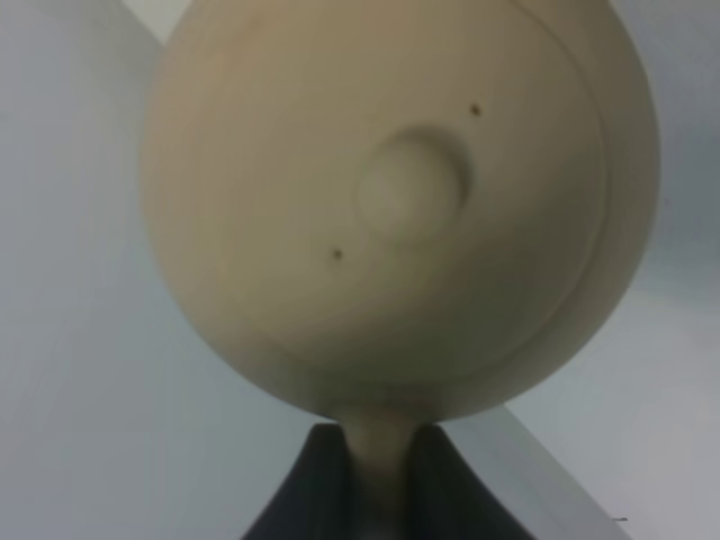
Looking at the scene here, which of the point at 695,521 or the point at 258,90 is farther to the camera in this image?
the point at 695,521

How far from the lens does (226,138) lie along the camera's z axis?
0.096 m

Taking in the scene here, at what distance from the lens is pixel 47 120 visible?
0.966 feet

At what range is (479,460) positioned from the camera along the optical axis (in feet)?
0.934

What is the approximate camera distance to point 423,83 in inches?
3.61

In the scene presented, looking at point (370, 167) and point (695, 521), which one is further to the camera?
point (695, 521)

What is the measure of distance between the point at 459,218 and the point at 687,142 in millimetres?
105

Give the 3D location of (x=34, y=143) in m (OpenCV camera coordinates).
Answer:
(-0.141, -0.056, 0.294)

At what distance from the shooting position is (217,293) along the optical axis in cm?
10.4

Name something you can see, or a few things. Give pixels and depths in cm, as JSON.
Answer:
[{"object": "teapot", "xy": [393, 203], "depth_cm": 9.5}]

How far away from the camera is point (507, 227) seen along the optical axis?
0.098 meters

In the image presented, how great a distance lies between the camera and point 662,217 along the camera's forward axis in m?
0.194

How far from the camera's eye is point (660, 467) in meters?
0.244

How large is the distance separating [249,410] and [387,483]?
7.92 inches

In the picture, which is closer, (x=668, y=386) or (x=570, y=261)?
(x=570, y=261)

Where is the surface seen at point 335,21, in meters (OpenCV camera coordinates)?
(-0.004, -0.034, 0.091)

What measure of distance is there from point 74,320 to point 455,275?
237 millimetres

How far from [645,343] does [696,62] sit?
10.0cm
